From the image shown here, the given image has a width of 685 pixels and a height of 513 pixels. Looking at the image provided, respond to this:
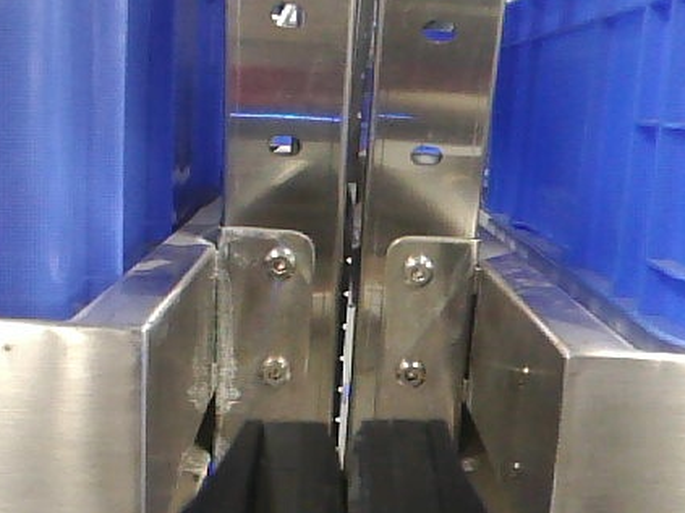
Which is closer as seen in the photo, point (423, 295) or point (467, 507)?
point (467, 507)

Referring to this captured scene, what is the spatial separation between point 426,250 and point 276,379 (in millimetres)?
85

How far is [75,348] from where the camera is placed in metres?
0.22

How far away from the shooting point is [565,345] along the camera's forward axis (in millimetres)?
240

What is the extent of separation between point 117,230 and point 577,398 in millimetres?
171

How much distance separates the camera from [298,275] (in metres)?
0.33

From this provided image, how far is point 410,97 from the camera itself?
320 mm

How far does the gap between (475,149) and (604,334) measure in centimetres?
11.0

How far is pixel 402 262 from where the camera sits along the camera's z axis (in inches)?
13.37

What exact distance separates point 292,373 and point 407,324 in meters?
0.05

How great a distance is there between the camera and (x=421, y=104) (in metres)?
0.32

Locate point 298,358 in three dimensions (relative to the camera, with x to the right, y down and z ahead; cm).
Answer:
(-1.9, 4.4, 34.4)

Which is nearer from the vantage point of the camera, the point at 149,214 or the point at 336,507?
the point at 336,507

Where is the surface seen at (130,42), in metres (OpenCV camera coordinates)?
(-0.076, -0.077, 0.287)

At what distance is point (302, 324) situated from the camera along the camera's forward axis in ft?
1.11

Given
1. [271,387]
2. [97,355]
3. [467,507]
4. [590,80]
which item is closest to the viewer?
[467,507]

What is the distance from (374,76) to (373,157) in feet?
0.11

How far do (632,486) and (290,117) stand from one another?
173 millimetres

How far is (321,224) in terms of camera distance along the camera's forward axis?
0.32m

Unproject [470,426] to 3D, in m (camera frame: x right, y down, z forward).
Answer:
(0.057, 0.075, 0.356)

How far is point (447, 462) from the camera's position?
0.319 ft

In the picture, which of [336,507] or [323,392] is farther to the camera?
[323,392]

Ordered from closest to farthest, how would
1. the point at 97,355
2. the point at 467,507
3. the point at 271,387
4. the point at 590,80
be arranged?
the point at 467,507 < the point at 97,355 < the point at 271,387 < the point at 590,80
